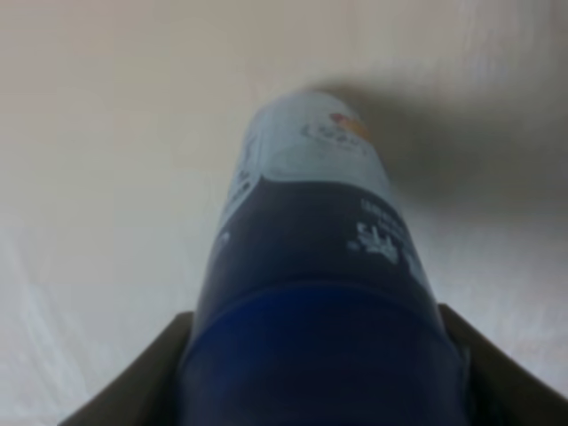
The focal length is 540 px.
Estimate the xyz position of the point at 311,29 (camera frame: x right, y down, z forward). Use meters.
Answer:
(0.010, -0.079, 0.230)

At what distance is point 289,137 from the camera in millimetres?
145

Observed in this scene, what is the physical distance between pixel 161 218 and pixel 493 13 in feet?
0.57

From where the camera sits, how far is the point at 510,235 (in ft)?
0.87

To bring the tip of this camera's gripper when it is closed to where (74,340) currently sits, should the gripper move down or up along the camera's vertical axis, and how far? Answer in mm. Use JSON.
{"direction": "down", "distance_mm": 37}

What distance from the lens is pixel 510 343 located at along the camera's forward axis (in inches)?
11.33

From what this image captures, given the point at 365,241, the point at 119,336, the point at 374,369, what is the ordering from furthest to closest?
the point at 119,336 > the point at 365,241 > the point at 374,369

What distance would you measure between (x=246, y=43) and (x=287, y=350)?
0.19 meters

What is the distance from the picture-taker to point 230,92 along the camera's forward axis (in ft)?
0.79

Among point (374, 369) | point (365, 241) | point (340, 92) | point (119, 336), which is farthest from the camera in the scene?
point (119, 336)

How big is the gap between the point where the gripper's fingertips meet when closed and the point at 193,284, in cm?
16.5

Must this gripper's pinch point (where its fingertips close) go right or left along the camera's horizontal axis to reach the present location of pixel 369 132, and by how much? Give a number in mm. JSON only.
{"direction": "right", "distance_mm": 34}

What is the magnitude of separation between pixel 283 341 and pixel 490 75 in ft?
0.66

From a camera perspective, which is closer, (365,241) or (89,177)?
(365,241)

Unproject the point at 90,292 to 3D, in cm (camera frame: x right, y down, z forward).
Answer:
(-10.4, 4.0, 28.3)

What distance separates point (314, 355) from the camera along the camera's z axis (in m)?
0.07

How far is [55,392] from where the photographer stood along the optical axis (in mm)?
308

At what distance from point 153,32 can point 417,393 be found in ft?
0.67

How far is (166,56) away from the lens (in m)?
0.24

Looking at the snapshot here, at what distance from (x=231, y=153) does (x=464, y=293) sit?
13.8 centimetres

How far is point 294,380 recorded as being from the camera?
6.8 cm

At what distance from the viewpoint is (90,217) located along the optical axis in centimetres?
26.7

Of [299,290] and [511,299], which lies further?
[511,299]

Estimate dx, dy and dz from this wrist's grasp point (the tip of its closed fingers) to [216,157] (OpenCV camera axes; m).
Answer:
(-0.037, -0.058, 0.130)

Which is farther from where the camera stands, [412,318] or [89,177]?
[89,177]

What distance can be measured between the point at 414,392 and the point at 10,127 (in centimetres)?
24.0

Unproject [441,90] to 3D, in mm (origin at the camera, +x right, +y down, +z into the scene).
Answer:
(67, -55, 238)
